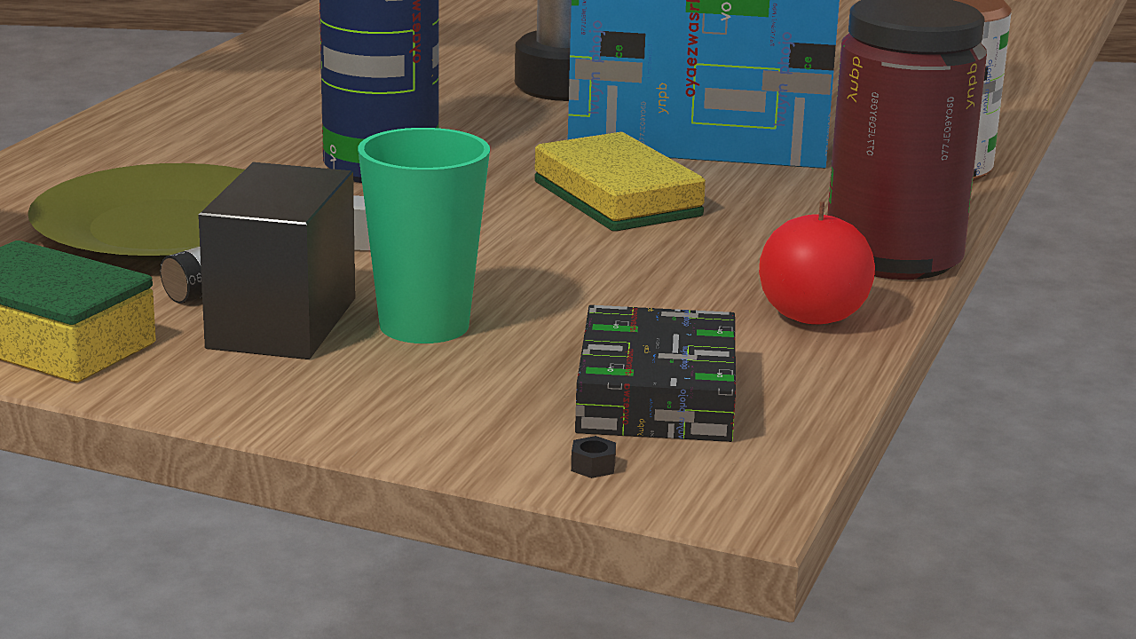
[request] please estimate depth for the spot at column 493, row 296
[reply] 1.093 m
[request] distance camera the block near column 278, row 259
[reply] 0.994 m
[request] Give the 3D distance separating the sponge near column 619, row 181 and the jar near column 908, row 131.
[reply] 0.185 m
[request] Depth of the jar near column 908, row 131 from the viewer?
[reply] 1.092 m
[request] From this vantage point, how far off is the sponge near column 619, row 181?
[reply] 1.196 m
